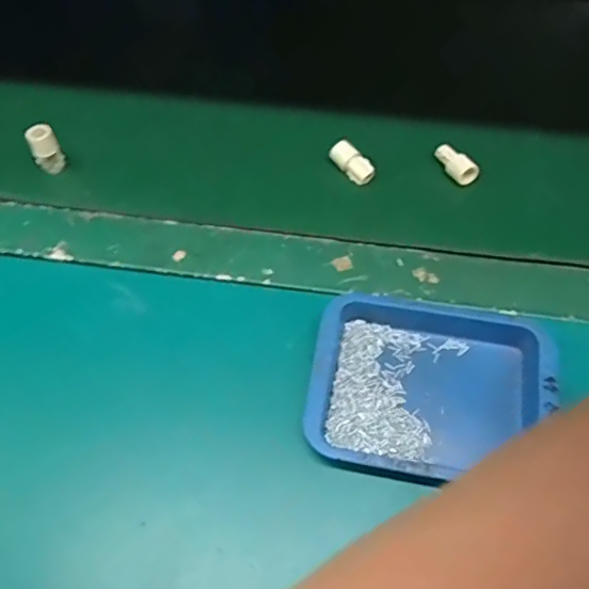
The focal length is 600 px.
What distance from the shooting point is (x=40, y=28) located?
790 millimetres

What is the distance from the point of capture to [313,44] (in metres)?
0.73

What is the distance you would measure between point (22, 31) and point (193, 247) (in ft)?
1.72

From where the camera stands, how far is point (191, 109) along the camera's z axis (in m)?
0.60

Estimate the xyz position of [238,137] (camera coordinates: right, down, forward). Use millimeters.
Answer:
(-56, -157, 598)

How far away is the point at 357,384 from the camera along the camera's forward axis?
16.21 inches

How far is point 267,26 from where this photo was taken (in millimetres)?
738

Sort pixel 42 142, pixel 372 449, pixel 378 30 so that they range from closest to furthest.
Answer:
pixel 372 449
pixel 42 142
pixel 378 30

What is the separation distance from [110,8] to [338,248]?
50.7 cm

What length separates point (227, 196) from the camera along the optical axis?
1.979 ft

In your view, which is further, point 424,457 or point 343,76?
point 343,76

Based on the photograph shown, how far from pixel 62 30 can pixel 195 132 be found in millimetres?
332

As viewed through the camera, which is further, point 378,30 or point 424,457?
point 378,30

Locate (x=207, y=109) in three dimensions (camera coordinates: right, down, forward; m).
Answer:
(-0.087, -0.185, 0.600)

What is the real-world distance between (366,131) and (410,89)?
6.72 inches

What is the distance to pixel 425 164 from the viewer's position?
535 mm

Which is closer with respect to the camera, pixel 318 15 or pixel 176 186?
pixel 176 186

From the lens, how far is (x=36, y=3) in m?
0.78

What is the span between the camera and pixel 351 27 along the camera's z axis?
69.4 cm

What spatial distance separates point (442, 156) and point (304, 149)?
134 millimetres

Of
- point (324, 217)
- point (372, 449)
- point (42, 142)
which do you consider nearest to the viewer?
point (372, 449)

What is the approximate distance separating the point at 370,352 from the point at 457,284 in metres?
0.09

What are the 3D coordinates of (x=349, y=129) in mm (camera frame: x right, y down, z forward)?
(51, -153, 560)
